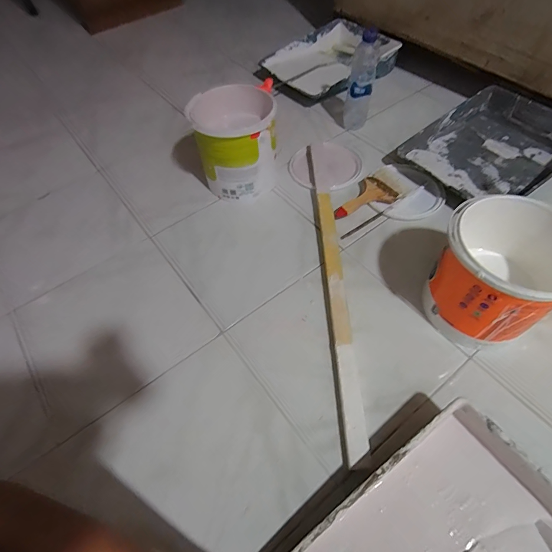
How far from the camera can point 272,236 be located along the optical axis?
0.776 meters

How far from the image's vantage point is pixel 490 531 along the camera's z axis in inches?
17.05

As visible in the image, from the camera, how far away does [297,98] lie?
1059mm

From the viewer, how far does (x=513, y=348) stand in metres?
0.611

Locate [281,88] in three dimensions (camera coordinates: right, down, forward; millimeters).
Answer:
(17, -566, 1047)

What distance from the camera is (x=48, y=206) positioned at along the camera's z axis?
0.882m

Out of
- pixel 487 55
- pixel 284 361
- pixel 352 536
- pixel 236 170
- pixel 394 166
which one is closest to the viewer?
pixel 352 536

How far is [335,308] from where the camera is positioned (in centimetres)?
62.8

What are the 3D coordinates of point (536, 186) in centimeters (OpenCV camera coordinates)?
(57.1, -19.6, 75.8)

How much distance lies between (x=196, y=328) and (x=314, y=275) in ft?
0.834

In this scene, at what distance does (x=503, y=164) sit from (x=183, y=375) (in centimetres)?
87.3

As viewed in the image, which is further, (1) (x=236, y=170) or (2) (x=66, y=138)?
(2) (x=66, y=138)

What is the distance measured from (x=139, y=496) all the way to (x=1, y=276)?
1.957 ft

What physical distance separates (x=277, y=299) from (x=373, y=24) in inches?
40.21

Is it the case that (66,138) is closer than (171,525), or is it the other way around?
(171,525)

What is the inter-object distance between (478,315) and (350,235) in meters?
0.305

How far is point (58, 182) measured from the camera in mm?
943

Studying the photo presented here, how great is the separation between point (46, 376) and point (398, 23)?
1329mm

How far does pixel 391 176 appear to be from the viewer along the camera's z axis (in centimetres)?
83.5

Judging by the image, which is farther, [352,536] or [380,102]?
[380,102]

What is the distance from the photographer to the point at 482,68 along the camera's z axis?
3.211 feet

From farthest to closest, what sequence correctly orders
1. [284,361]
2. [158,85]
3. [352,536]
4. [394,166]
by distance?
[158,85]
[394,166]
[284,361]
[352,536]

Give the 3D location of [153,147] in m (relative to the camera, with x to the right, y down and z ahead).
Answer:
(-0.354, -0.371, 1.003)
